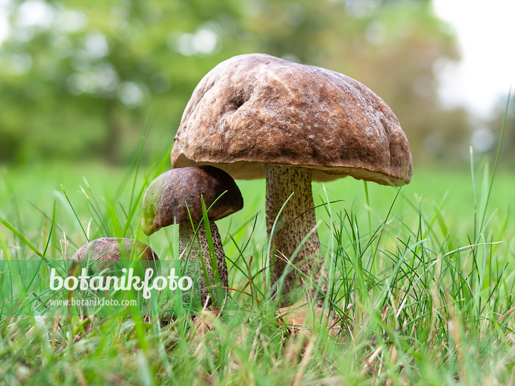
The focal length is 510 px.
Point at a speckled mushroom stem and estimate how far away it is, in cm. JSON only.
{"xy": [292, 223], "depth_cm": 30.0}
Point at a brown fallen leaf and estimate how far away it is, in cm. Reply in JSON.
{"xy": [306, 318], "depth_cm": 23.8}
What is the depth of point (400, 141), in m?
0.262
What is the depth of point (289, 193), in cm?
29.6
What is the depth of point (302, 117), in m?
0.240
